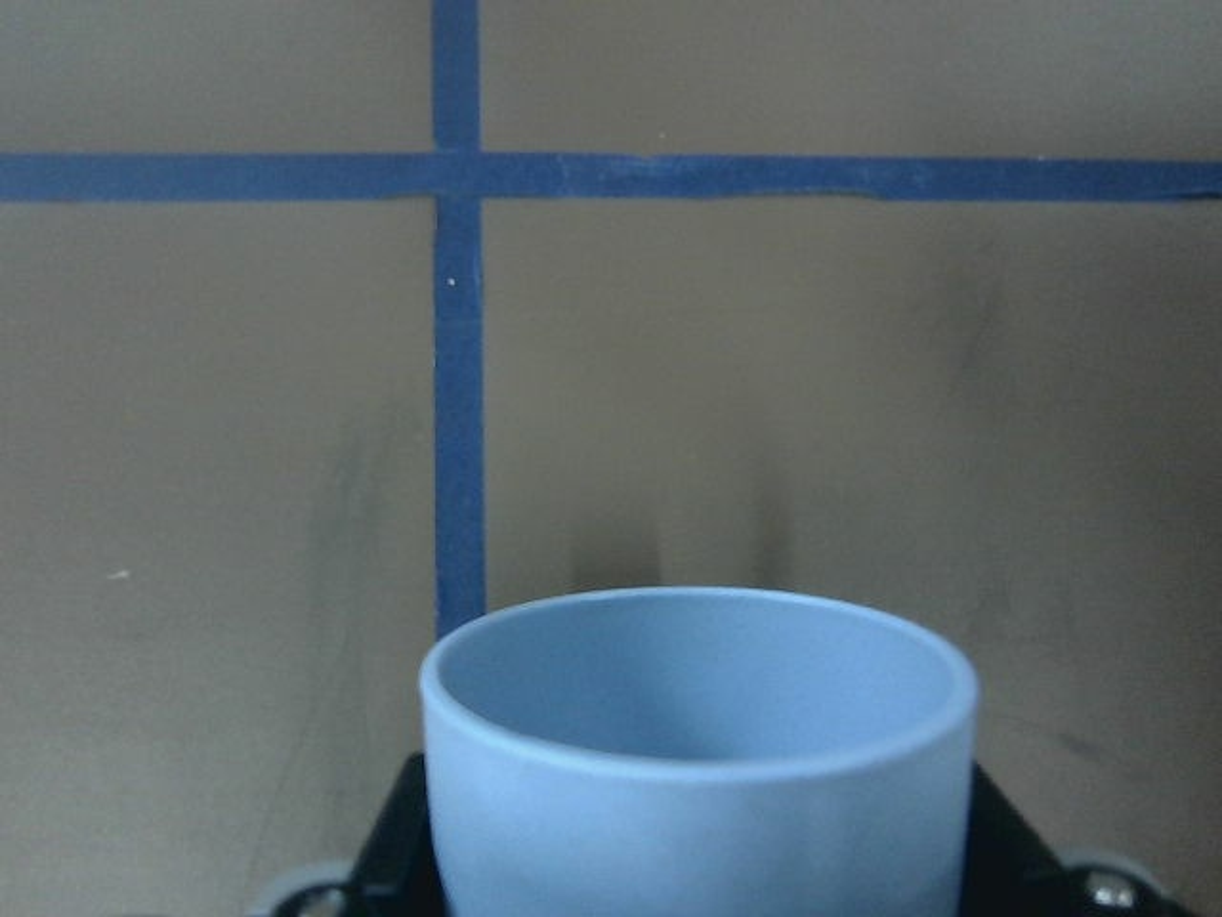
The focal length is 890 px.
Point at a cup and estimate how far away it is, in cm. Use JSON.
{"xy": [778, 702], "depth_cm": 17.8}
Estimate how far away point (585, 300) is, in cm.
18.7
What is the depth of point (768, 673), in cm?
17.9
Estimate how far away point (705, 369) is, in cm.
18.8
